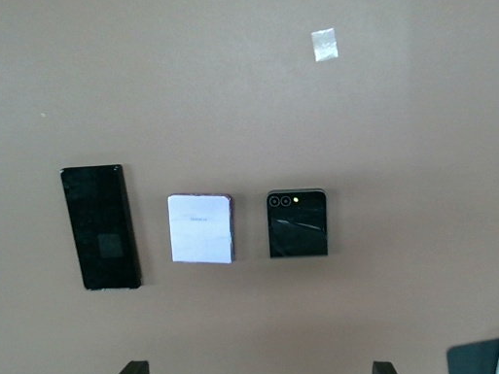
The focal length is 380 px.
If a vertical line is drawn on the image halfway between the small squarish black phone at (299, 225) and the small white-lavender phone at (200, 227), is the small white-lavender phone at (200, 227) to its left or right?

left

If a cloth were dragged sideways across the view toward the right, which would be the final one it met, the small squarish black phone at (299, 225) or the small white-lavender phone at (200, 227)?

the small squarish black phone

